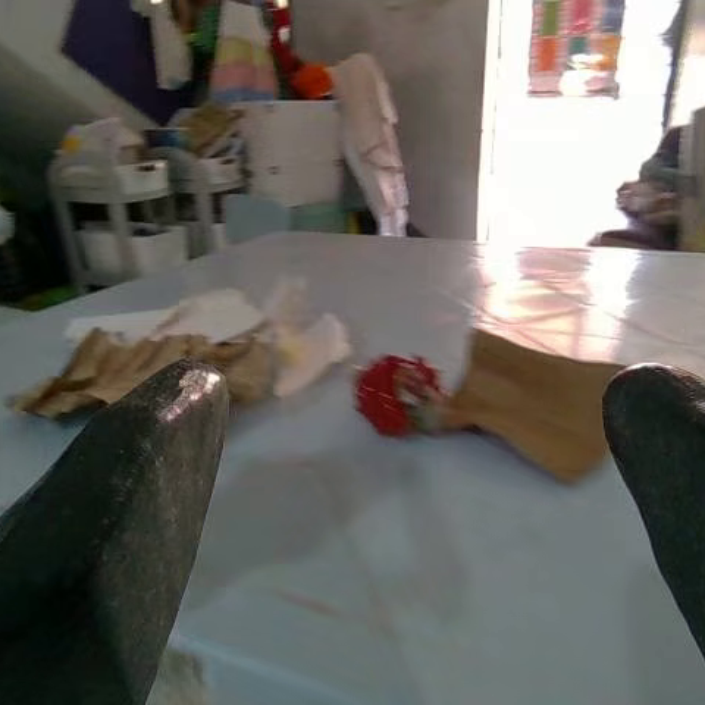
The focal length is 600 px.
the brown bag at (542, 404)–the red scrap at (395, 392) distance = 9.2cm
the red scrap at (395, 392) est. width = 4.7cm
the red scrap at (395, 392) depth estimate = 32.8cm
